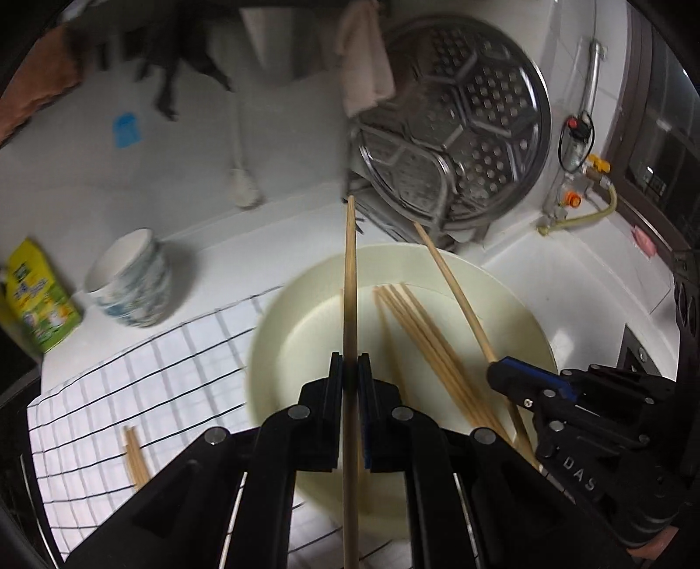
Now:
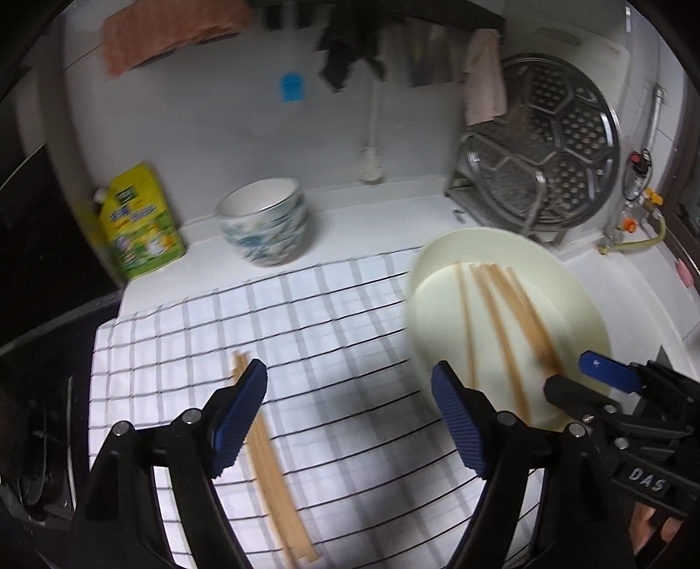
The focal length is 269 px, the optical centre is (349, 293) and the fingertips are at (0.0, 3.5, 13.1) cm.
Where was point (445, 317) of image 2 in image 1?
[323, 363]
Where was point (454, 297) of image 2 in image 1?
[337, 335]
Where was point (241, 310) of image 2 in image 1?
[124, 382]
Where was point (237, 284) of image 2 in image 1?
[116, 354]
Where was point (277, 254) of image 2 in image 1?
[144, 318]
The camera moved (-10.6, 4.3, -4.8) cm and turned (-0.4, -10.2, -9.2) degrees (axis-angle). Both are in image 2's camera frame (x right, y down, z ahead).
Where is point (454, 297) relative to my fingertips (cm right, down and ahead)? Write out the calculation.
Same point in image 1: (337, 335)
Lens distortion: too large to triangulate
Depth by eye ≈ 32.1 cm
Right of the camera ≈ 13.2 cm
Down from the camera ≈ 0.5 cm
From the fingertips = (right, down, depth) − fingertips = (13.2, 0.5, 32.1) − (0.0, 3.5, 13.1) = (13.2, -3.0, 19.0) cm
Between the fingers? no
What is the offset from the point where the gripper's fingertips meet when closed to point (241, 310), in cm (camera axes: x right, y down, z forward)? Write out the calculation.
Same point in image 1: (124, 382)
Lens distortion: too large to triangulate
Depth by eye ≈ 31.8 cm
Right of the camera ≈ -13.5 cm
Down from the camera ≈ 2.1 cm
From the fingertips = (right, down, depth) − fingertips = (-13.5, 2.1, 31.8) − (0.0, 3.5, 13.1) = (-13.5, -1.4, 18.7) cm
Between the fingers? no
